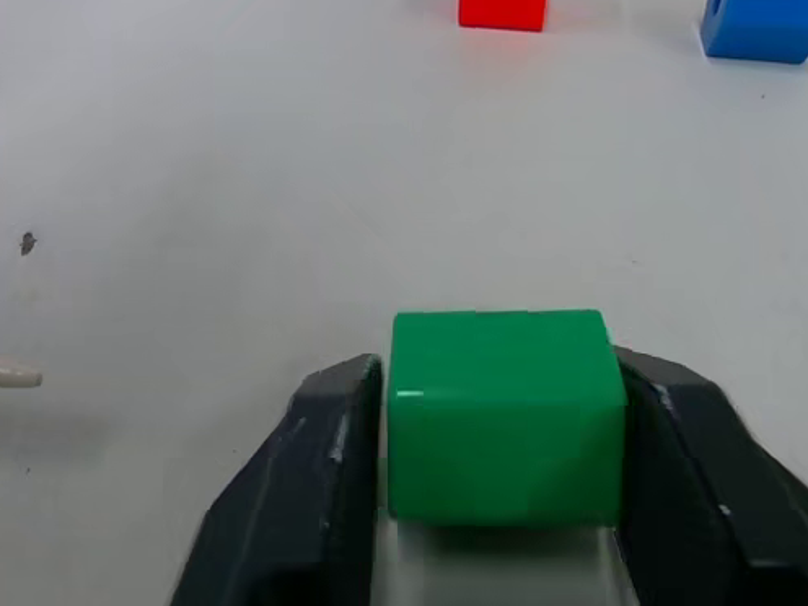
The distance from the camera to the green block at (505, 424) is 7.9 centimeters.
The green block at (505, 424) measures 2.9 centimeters across.
